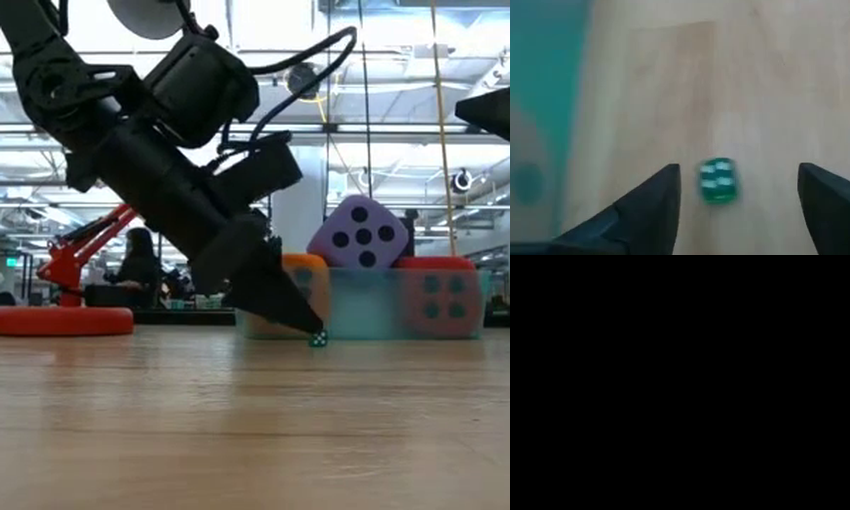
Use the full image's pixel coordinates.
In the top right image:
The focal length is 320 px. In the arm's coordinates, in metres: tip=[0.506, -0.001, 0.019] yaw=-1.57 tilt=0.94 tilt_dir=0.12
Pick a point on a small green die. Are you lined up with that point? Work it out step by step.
Small green die: at (718, 180)
Spot straight below the gripper: (742, 187)
Offset right in the image ≈ -0.009 m
Offset up in the image ≈ 0.002 m
Image right, in the arm's axes = (cos(yaw), sin(yaw)) = (cos(-1.57), sin(-1.57)) = (0.001, -1.000)
Image up, in the arm's axes = (-sin(yaw), cos(yaw)) = (1.000, 0.001)
Move = offset right × image right + offset up × image up = -0.009 × (0.001, -1.000) + 0.002 × (1.000, 0.001) = (0.002, 0.009) m
New position = tip + move = (0.506, -0.001) + (0.002, 0.009) = (0.508, 0.008) m
Length of the move = √(0.002² + 0.009²) = 0.009 m
Lined up (within 0.02 m)? 0.009 < 0.02, so yes
